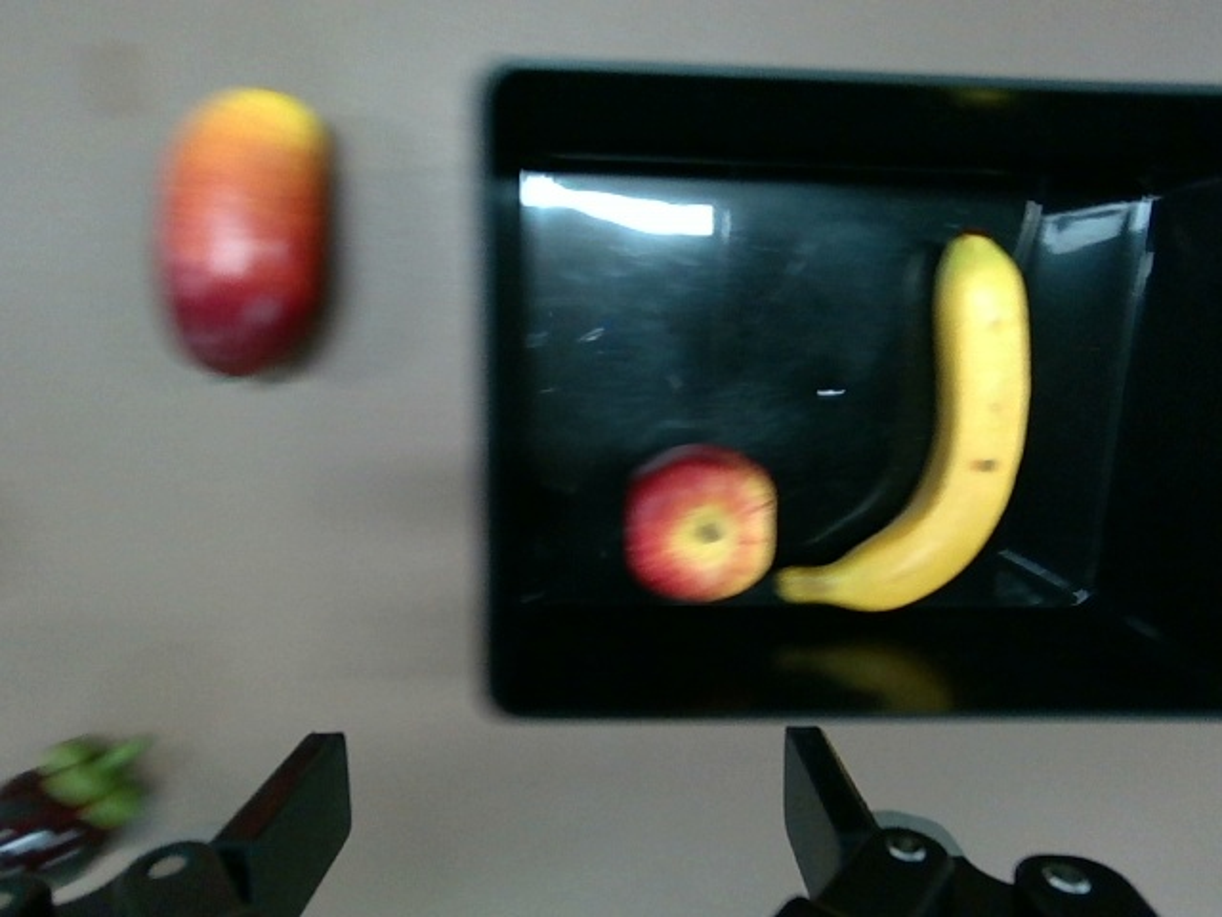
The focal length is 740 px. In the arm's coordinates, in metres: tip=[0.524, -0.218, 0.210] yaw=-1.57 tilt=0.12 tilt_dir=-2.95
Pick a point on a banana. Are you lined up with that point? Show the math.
Banana: pixel (944, 526)
Spot straight below the gripper: (586, 499)
Error right in the image ≈ 0.172 m
Error up in the image ≈ -0.009 m
Image right, in the arm's axes = (cos(yaw), sin(yaw)) = (cos(-1.57), sin(-1.57)) = (0.001, -1.000)
Image up, in the arm's axes = (-sin(yaw), cos(yaw)) = (1.000, 0.001)
Move = error right × image right + error up × image up = 0.172 × (0.001, -1.000) + (-0.009) × (1.000, 0.001) = (-0.009, -0.172) m
Target = tip + move = (0.524, -0.218) + (-0.009, -0.172) = (0.515, -0.390) m
Distance to move = √((-0.009)² + (-0.172)²) = 0.172 m
Lined up (within 0.02 m)? 0.172 ≥ 0.02, so no
